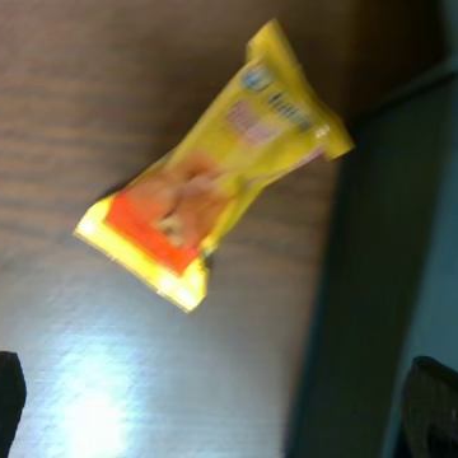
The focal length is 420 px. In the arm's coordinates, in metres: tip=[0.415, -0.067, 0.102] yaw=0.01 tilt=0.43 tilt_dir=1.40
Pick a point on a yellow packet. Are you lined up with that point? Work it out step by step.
Yellow packet: pixel (265, 129)
Spot straight below the gripper: (192, 296)
Error right in the image ≈ 0.030 m
Error up in the image ≈ 0.074 m
Image right, in the arm's axes = (cos(yaw), sin(yaw)) = (cos(0.01), sin(0.01)) = (1.000, 0.010)
Image up, in the arm's axes = (-sin(yaw), cos(yaw)) = (-0.010, 1.000)
Move = error right × image right + error up × image up = 0.030 × (1.000, 0.010) + 0.074 × (-0.010, 1.000) = (0.029, 0.074) m
New position = tip + move = (0.415, -0.067) + (0.029, 0.074) = (0.444, 0.007) m
Length of the move = √(0.029² + 0.074²) = 0.079 m
Lined up (within 0.02 m)? 0.079 ≥ 0.02, so no
